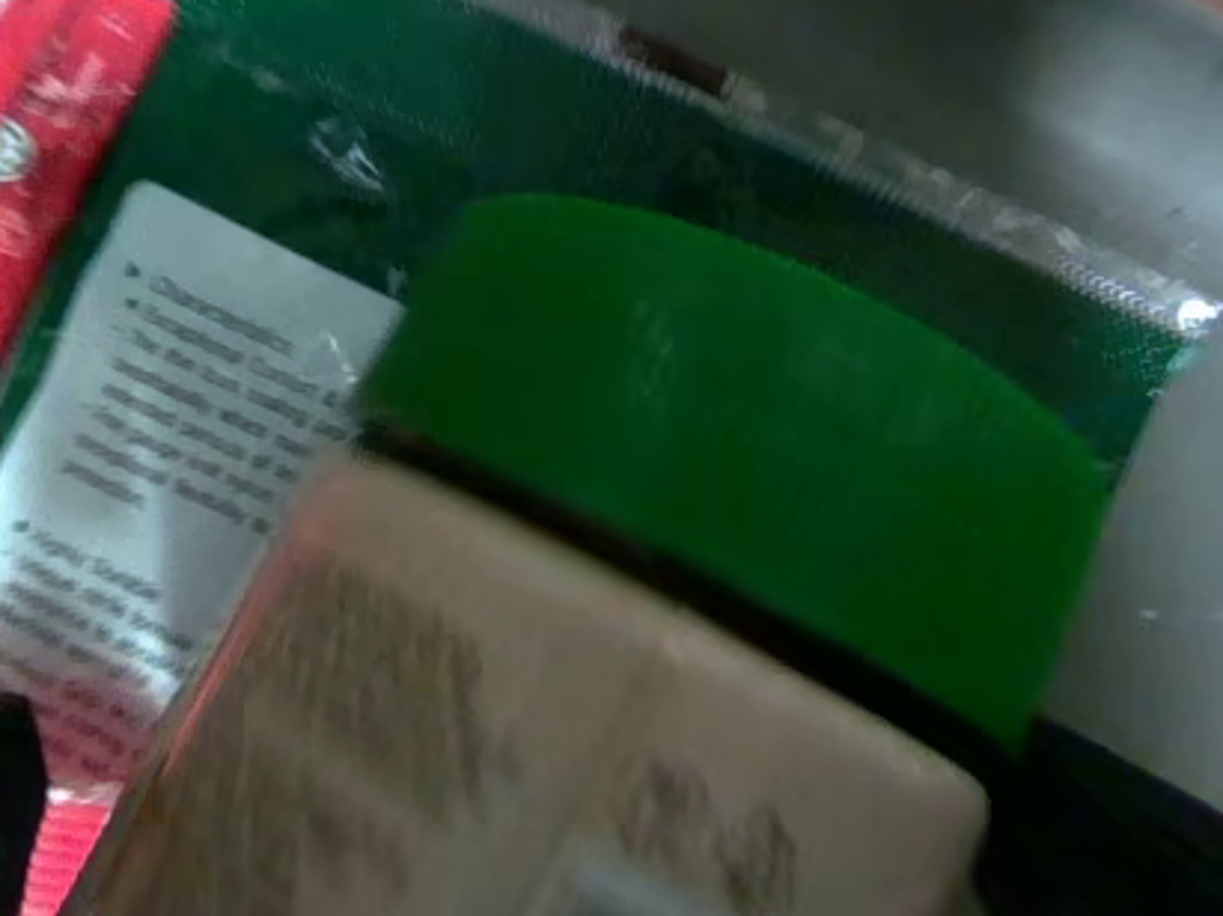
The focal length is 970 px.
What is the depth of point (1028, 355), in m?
0.127
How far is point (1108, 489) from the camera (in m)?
0.131
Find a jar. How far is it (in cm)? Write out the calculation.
Position in the image: (691, 468)
Opposite edges: (289, 526), (964, 874)
Size in the image = sqrt((964 - 289)^2 + (874 - 526)^2) = 759 px
Actual size: about 5.6 cm
Distance from the camera = focal length * actual size / size in the image = 970 * 5.6 / 759 = 7.2 cm
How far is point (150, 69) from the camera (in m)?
0.120
